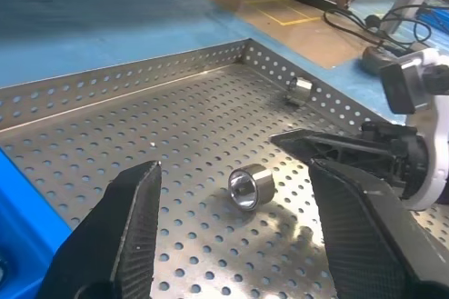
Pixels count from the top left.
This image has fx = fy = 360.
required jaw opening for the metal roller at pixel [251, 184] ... 3.7 cm.
